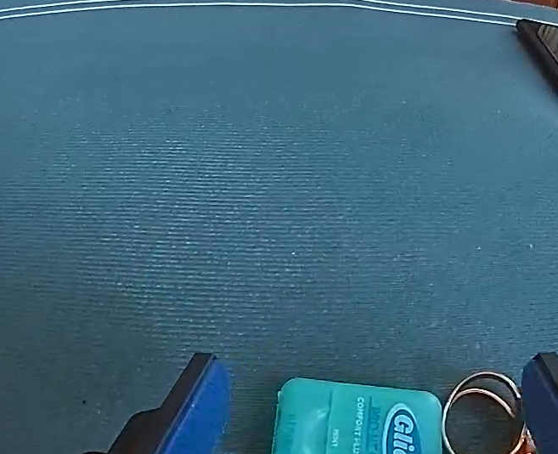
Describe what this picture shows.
A gripper with blue-padded fingers is over a ribbed dark blue-teal surface, with a teal Glide floss box and thin metal rings near the bottom and part of a black object at the top right.

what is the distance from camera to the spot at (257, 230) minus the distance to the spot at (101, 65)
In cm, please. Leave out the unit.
-8.6

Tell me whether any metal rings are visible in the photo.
Yes, there are thin metal rings near the bottom right.

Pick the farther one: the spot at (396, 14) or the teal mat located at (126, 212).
spot at (396, 14)

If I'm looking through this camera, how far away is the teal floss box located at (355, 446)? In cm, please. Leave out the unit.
13.6

